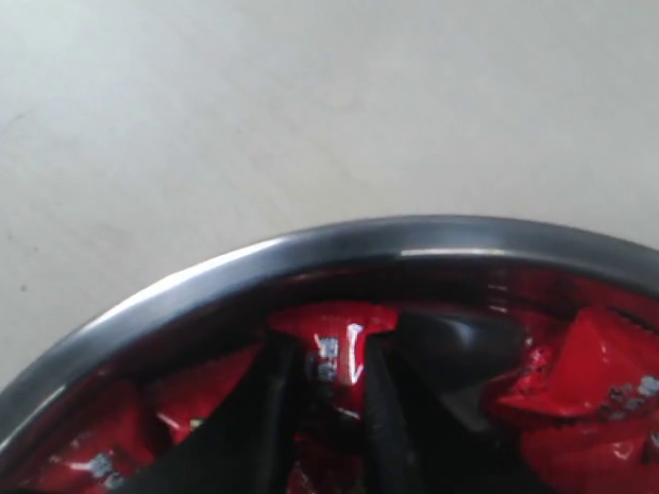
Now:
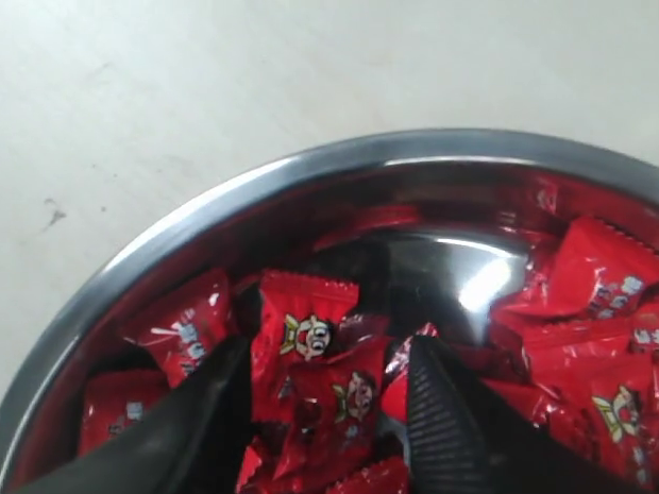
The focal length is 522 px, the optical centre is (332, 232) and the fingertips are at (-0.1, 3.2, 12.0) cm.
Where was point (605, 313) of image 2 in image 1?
[617, 415]
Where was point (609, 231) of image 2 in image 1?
[624, 324]
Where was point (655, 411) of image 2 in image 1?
out of view
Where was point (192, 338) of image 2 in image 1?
[107, 469]
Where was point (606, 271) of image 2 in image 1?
[619, 370]
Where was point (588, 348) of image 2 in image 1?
[597, 454]
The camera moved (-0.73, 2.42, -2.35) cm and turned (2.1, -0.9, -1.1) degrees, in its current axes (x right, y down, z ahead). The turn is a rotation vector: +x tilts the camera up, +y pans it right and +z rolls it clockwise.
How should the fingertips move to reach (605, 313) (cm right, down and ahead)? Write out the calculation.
In image 1: (617, 415)
Lens distortion: small
With the camera's turn undone = (617, 415) rotated by (-2.1, 0.9, 1.1) degrees = (628, 444)
Shift in y = 444 − 313 = 131 px
Pixels from centre = 444 − 232 = 212 px
Depth = (focal length × move down − pixels from centre × move ahead) / shift = (522 × 2.42 − 212 × (-2.35)) / 131 = (1263.24 − (-498.2)) / 131 = 1761.44 / 131 = 13.4 cm
Right of the camera = (x − centre x) × depth / focal length = (605 − 332) × 13.4 / 522 = 7.0 cm
Down from the camera = (y − centre y) × depth / focal length = (313 − 232) × 13.4 / 522 = 2.1 cm
From the fingertips = (right, down, depth) − fingertips = (7.0, 2.1, 13.4) − (-0.1, 3.2, 12.0) = (7.1, -1.1, 1.4) cm
If I closed now, would that point be between the fingertips? no
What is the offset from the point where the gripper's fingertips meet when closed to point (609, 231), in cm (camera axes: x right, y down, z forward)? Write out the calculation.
In image 1: (624, 324)
Lens distortion: small
With the camera's turn undone = (624, 324) rotated by (-2.1, 0.9, 1.1) degrees = (635, 351)
Shift in y = 351 − 231 = 120 px
Pixels from centre = 351 − 232 = 119 px
Depth = (focal length × move down − pixels from centre × move ahead) / shift = (522 × 2.42 − 119 × (-2.35)) / 120 = (1263.24 − (-279.65)) / 120 = 1542.89 / 120 = 12.9 cm
Right of the camera = (x − centre x) × depth / focal length = (609 − 332) × 12.9 / 522 = 6.8 cm
Down from the camera = (y − centre y) × depth / focal length = (231 − 232) × 12.9 / 522 = 0.0 cm
From the fingertips = (right, down, depth) − fingertips = (6.8, 0.0, 12.9) − (-0.1, 3.2, 12.0) = (6.9, -3.2, 0.9) cm
If I closed now, would that point be between the fingertips? no
